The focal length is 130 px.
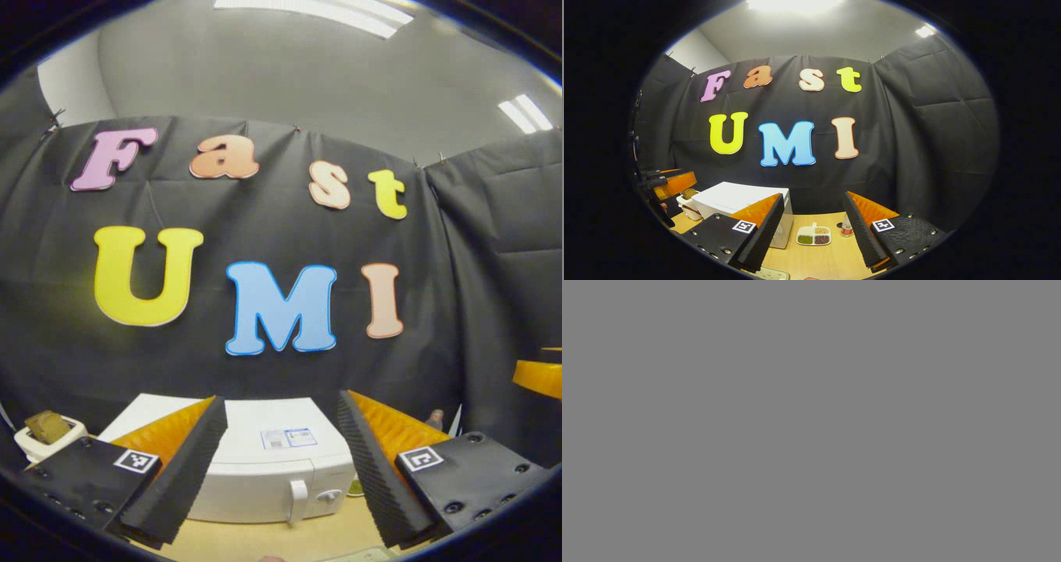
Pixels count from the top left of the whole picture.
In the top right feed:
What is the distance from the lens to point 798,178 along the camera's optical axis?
0.71 m

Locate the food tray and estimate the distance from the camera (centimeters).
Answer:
(815, 236), 41.4 centimeters

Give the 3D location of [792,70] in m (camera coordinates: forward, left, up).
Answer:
(0.751, 0.147, 0.595)

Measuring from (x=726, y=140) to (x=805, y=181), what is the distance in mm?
582

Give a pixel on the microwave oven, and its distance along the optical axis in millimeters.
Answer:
(738, 198), 391 millimeters

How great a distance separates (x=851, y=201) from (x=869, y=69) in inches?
43.84

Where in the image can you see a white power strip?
[769, 274]

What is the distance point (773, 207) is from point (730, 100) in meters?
0.87

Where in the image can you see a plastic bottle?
(847,227)

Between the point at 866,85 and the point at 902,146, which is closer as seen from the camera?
the point at 902,146

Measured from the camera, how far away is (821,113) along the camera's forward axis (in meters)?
0.75

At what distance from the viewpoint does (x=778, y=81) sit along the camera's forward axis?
73.1 cm

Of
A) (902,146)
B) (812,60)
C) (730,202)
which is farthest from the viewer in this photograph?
(812,60)

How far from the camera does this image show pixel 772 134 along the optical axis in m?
0.71

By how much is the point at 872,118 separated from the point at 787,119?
0.56 metres

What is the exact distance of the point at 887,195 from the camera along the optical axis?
70.1 centimetres

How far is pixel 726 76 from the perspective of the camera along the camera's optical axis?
0.66m

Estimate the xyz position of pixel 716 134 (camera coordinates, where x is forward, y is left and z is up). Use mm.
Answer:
(646, 643, 64)

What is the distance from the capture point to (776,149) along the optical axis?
2.320 feet

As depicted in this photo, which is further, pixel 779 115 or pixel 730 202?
pixel 779 115

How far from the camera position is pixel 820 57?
787 millimetres
